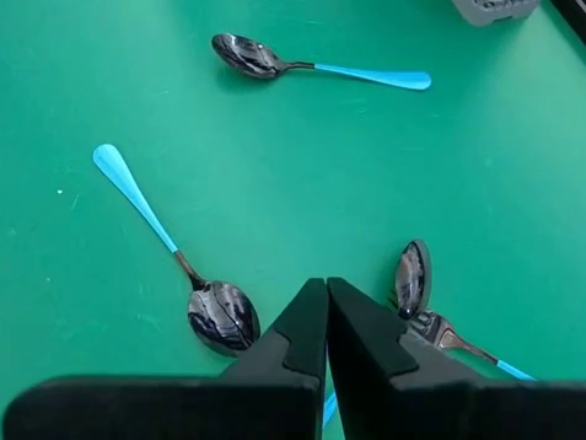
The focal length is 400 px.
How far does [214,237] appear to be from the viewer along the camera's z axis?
0.974 feet

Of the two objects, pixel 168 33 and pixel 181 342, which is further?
pixel 168 33

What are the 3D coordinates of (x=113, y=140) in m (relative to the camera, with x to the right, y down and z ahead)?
(-0.145, -0.064, 0.318)

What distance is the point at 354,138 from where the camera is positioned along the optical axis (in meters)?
0.34

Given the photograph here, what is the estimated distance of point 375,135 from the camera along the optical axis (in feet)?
1.14

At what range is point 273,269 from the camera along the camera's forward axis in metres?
0.29

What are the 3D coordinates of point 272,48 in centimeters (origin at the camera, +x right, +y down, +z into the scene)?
(-2.0, -16.0, 37.2)

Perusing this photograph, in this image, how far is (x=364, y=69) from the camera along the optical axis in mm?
375

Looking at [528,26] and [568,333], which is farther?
[528,26]

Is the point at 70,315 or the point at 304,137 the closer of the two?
the point at 70,315

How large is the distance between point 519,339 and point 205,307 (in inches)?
9.01

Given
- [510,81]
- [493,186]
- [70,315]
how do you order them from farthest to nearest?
[510,81], [493,186], [70,315]

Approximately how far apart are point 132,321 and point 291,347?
235 millimetres

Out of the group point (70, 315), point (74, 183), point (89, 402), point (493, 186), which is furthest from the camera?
point (493, 186)

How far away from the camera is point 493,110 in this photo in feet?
1.23

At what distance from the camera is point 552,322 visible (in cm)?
30.1

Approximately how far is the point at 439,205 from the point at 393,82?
12.7cm

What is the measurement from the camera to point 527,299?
0.31m

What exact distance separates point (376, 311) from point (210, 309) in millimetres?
197

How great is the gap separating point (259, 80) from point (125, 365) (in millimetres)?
254

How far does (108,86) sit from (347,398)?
33.9cm

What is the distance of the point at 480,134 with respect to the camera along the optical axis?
361mm

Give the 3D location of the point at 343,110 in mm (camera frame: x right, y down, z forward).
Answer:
(44, -98, 354)
